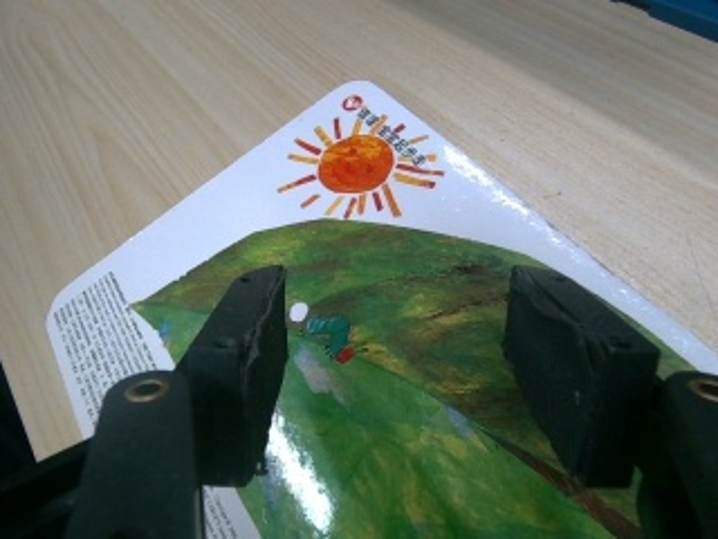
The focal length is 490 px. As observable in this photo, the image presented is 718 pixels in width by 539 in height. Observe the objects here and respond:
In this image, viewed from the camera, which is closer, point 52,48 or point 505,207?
point 505,207

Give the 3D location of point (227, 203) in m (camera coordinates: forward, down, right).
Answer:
(0.162, -0.022, -0.044)

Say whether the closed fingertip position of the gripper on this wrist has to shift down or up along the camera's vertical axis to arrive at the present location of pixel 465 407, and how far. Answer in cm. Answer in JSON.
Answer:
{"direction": "down", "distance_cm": 2.2}

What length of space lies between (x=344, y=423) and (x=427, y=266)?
4.5 centimetres

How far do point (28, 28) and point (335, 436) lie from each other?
0.270m

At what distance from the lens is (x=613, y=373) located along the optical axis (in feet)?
0.215

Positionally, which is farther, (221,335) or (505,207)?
(505,207)

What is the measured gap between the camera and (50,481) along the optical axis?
0.062m

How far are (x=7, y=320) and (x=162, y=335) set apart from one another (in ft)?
0.213

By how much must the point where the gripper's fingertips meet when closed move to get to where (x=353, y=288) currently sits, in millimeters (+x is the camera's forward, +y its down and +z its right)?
(17, -3, -9)

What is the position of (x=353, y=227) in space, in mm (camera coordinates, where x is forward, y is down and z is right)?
(143, -12, -2)

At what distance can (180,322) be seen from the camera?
143mm

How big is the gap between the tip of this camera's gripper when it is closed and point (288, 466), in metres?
0.044

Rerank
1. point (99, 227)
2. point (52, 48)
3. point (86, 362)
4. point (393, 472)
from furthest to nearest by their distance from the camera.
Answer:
point (52, 48), point (99, 227), point (86, 362), point (393, 472)

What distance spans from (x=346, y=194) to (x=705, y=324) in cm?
10.0

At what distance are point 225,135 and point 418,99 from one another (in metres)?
0.072

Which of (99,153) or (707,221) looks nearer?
(707,221)

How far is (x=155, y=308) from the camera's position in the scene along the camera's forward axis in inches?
5.88

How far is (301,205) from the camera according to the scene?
153 millimetres

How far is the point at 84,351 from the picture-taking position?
0.494ft

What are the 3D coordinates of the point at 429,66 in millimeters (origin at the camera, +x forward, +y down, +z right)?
(172, -72, 25)

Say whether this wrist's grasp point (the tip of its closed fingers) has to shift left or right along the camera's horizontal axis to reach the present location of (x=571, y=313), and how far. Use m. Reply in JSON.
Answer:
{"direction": "right", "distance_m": 0.025}

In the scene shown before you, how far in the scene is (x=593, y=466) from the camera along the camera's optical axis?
0.070m

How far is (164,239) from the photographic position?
0.530 feet

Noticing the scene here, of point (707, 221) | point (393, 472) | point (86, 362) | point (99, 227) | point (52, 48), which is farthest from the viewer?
point (52, 48)

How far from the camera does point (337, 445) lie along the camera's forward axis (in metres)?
0.111

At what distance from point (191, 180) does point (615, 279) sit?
13.9 centimetres
